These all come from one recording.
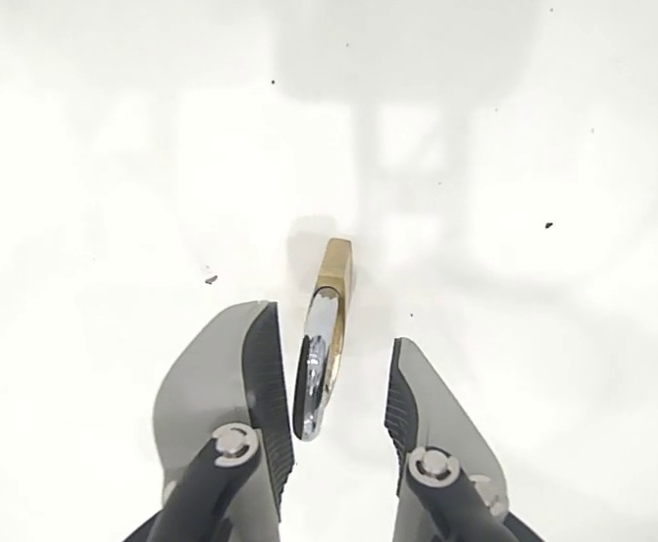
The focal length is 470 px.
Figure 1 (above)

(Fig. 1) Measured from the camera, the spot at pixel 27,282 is 7.2 inches away.
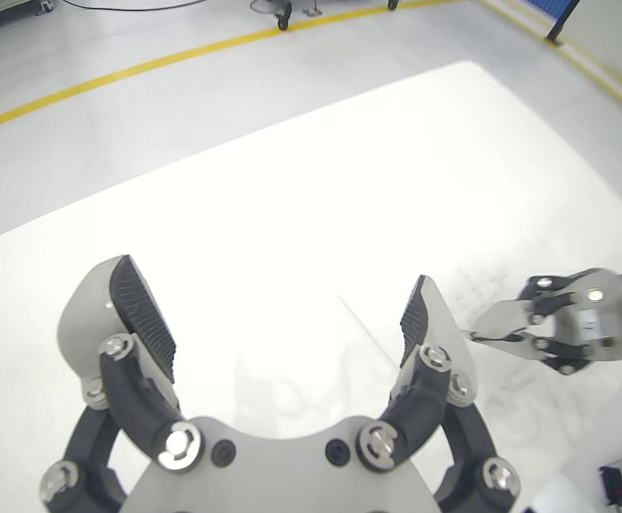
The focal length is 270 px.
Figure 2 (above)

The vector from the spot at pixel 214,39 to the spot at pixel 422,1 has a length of 73.8 inches.
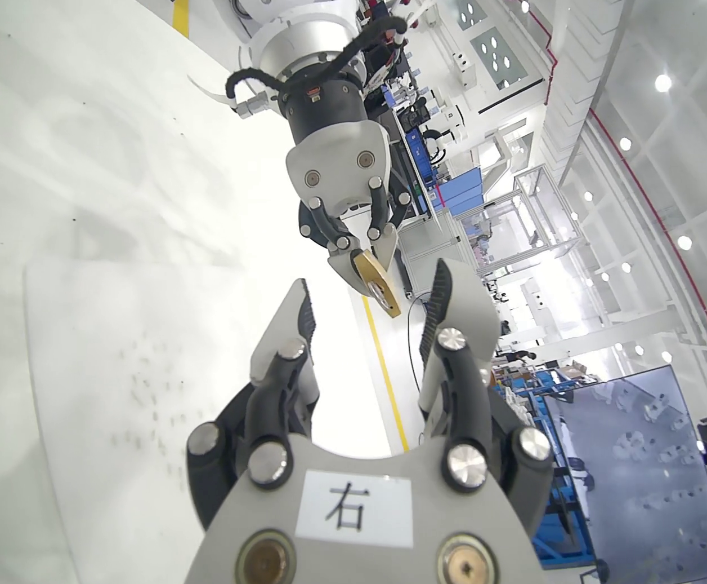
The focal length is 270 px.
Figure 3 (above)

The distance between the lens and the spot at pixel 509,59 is 198.0 inches.
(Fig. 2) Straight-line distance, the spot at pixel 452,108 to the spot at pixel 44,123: 75.3 inches.
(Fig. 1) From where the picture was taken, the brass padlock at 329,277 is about 5.6 inches away.
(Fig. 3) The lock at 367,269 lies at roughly 6.8 inches from the camera.
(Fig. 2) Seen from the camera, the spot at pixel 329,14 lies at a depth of 81.2 inches.
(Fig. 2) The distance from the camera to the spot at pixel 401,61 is 74.0 inches.
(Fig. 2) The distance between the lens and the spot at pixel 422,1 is 92.1 inches.
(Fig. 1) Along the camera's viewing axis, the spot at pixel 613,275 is 6.3 inches out.
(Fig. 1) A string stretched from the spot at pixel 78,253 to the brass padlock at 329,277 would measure 3.9 inches.
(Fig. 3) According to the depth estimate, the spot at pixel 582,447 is 69.6 inches from the camera.
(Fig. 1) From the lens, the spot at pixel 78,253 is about 6.9 inches away.
